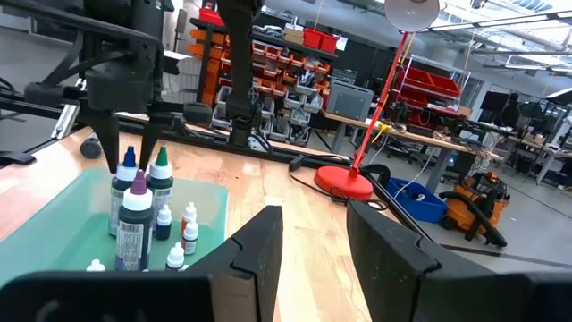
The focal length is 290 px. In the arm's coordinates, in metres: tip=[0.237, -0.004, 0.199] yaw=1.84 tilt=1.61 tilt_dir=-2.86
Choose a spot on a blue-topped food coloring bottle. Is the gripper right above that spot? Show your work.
Blue-topped food coloring bottle: at (128, 165)
Spot straight below the gripper: below the picture
Gap right in the picture ≈ -0.183 m
Gap up in the picture ≈ 0.226 m
Picture right, in the arm's axes = (cos(yaw), sin(yaw)) = (cos(1.84), sin(1.84)) = (-0.266, 0.964)
Picture up, in the arm's axes = (-sin(yaw), cos(yaw)) = (-0.964, -0.266)
Move = gap right * picture right + gap up * picture up = -0.183 * (-0.266, 0.964) + 0.226 * (-0.964, -0.266) = (-0.169, -0.237) m
Target = tip + move = (0.237, -0.004) + (-0.169, -0.237) = (0.068, -0.241) m
Distance to move = sqrt((-0.169)^2 + (-0.237)^2) = 0.291 m
Lined up (within 0.02 m)? 0.291 >= 0.02, so no
